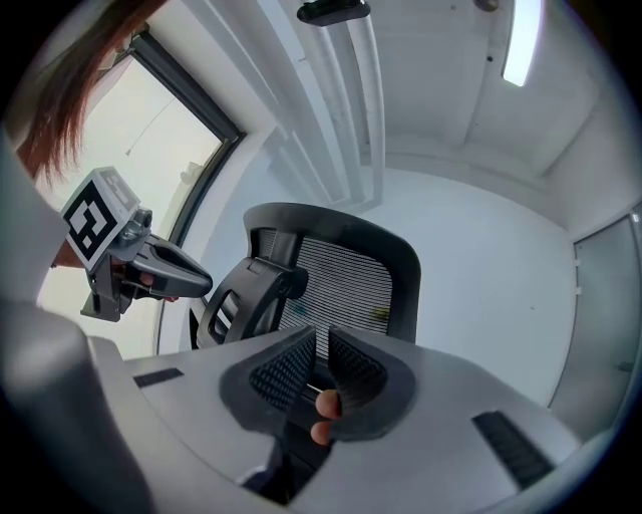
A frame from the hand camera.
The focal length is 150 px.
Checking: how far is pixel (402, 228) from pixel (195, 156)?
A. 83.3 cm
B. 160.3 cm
B.
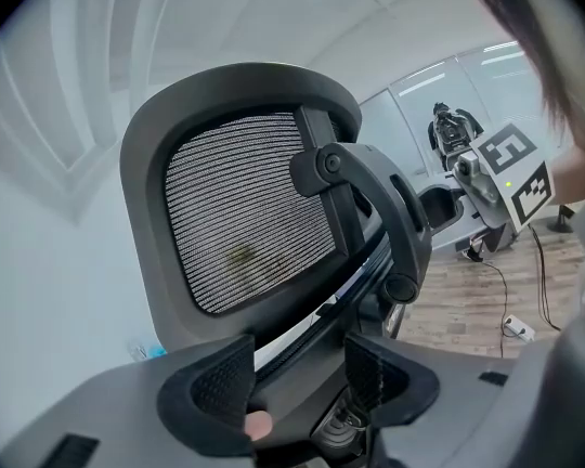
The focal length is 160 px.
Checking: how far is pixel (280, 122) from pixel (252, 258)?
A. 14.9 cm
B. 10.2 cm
B.
